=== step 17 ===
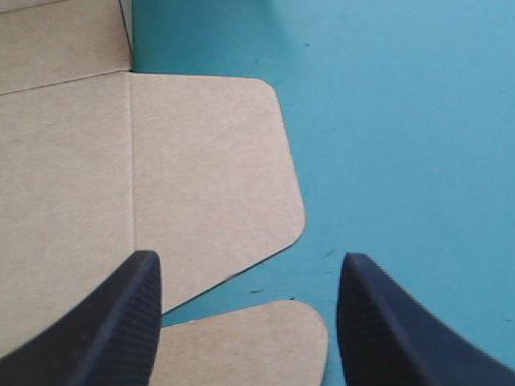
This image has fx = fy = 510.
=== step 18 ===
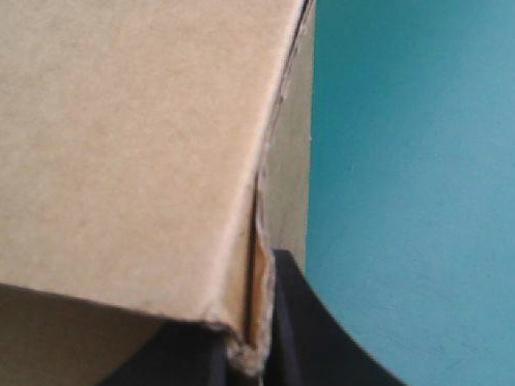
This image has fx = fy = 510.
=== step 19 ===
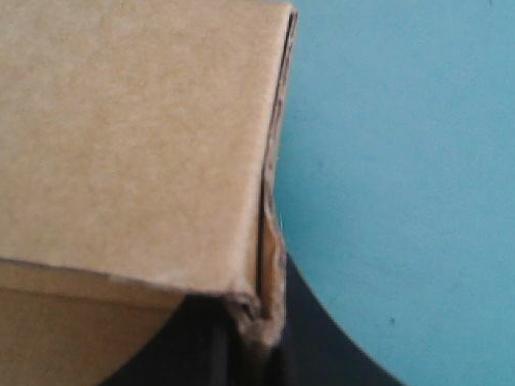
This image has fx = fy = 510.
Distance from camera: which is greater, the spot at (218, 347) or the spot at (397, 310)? The spot at (397, 310)
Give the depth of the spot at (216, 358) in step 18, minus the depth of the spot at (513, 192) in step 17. -202 mm
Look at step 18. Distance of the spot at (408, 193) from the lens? 300 mm
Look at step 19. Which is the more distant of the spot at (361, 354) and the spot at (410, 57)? The spot at (410, 57)
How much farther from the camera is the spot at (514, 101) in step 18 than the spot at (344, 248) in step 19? 53 mm
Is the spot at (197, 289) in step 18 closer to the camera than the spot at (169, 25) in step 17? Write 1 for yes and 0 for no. 1
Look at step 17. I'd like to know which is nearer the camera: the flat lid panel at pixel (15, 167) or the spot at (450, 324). The spot at (450, 324)
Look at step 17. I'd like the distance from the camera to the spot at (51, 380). 70 mm
